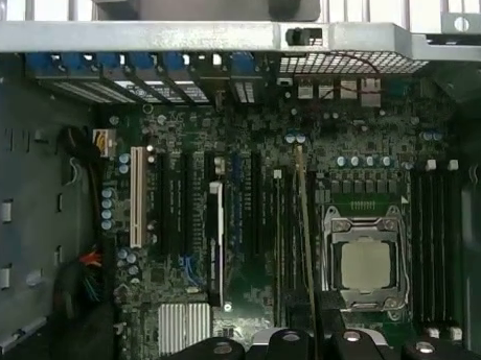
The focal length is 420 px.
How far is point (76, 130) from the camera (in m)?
0.315
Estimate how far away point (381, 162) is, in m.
0.376
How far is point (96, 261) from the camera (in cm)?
33.2
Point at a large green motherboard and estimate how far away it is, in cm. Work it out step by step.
Pixel: (236, 238)
Edge pixels: (107, 242), (448, 205)
Apparent size = √((448 − 107)² + (242 − 205)²) = 343 px
Physical size ≈ 30.4 cm
Depth = focal length × physical size / apparent size = 420 × 30.4 / 343 = 37.2 cm
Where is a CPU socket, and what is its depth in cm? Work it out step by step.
Pixel: (364, 257)
Edge pixels: (364, 218), (366, 310)
Apparent size = √((366 − 364)² + (310 − 218)²) = 92 px
Physical size ≈ 8.2 cm
Depth = focal length × physical size / apparent size = 420 × 8.2 / 92 = 37.4 cm
